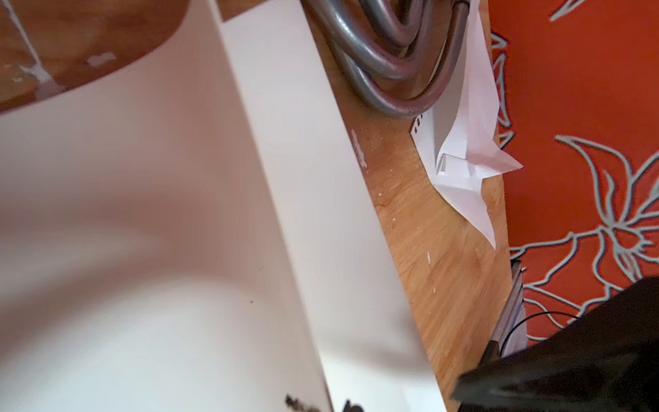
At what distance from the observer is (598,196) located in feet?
1.901

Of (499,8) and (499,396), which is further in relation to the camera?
(499,8)

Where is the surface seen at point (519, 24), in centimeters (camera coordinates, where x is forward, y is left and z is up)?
(57.9, -29.9, 26.6)

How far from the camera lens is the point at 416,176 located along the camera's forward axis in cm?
32.0

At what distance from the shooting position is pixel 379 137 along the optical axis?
270 mm

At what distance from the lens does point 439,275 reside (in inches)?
14.08

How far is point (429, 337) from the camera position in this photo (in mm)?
333

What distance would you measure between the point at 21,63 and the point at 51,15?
0.019 meters

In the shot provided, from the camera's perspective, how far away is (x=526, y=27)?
57.5 cm

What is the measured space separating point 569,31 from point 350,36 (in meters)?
0.512

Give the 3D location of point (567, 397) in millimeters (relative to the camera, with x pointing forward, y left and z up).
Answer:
(143, -98, -75)

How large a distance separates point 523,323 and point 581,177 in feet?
0.884

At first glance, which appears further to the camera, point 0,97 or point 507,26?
point 507,26

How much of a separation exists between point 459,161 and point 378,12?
0.198 m

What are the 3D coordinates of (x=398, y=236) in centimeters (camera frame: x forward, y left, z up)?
(29.1, -5.7, -2.4)

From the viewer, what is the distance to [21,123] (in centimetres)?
10.4

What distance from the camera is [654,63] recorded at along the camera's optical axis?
500mm

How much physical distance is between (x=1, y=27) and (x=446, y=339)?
1.273 feet

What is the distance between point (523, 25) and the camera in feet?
1.889

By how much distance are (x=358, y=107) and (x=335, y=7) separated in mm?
69

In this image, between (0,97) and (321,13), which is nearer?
(0,97)

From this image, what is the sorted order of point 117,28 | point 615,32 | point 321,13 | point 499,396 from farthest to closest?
point 615,32
point 321,13
point 499,396
point 117,28

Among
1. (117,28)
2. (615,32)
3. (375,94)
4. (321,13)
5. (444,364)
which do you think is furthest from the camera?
(615,32)
